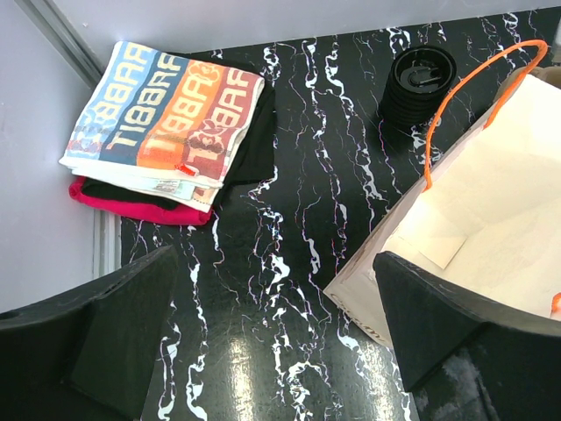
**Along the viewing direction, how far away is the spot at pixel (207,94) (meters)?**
0.551 meters

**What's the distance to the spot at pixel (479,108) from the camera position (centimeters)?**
57.6 centimeters

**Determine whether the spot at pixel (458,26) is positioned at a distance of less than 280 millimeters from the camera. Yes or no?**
no

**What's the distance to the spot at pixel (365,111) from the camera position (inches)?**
22.8 inches

